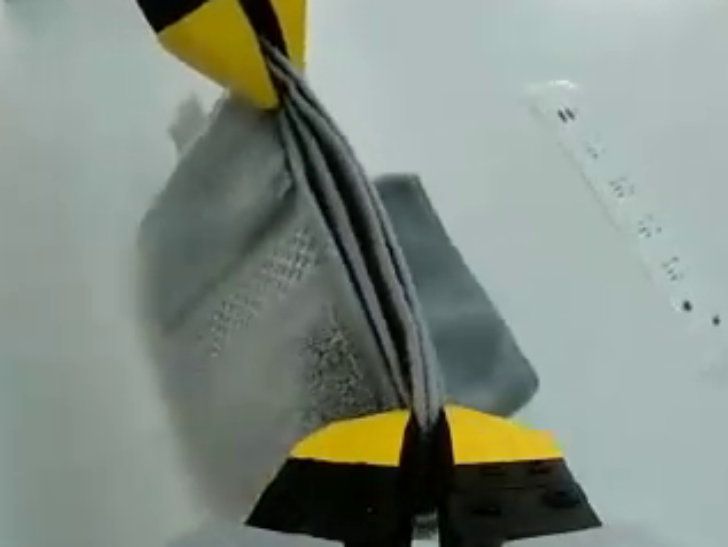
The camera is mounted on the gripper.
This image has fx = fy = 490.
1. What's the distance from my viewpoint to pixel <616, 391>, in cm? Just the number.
28.9
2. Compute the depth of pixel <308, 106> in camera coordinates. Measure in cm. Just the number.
15.7
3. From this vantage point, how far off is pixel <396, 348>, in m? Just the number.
0.133
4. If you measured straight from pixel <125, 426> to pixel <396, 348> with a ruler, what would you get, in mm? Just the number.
206
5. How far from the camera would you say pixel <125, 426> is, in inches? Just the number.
10.0
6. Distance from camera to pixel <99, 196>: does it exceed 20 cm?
Yes
